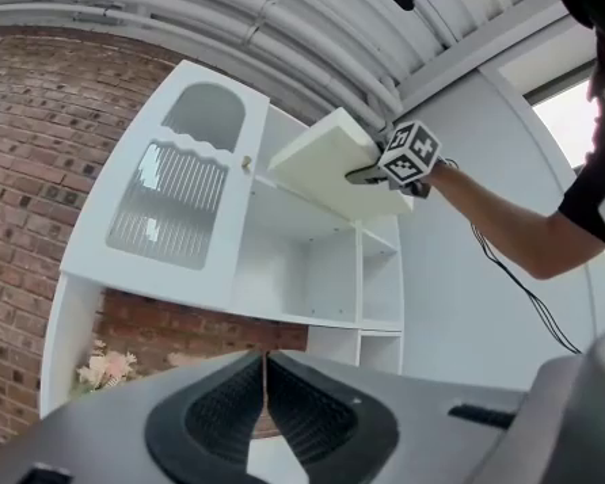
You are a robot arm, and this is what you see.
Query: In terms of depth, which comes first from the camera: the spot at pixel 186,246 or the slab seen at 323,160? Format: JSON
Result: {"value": "spot at pixel 186,246"}
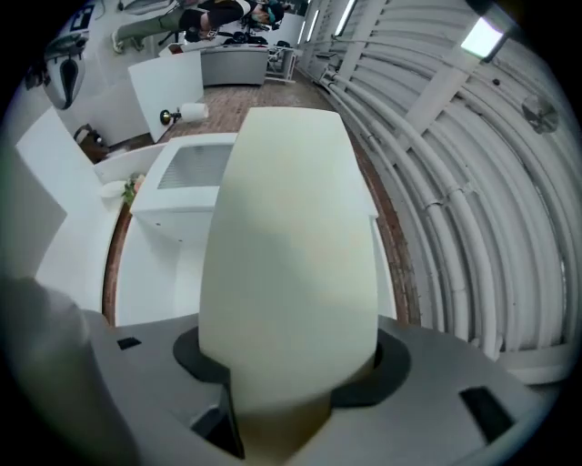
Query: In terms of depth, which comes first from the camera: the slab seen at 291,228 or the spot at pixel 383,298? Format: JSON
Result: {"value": "slab seen at 291,228"}
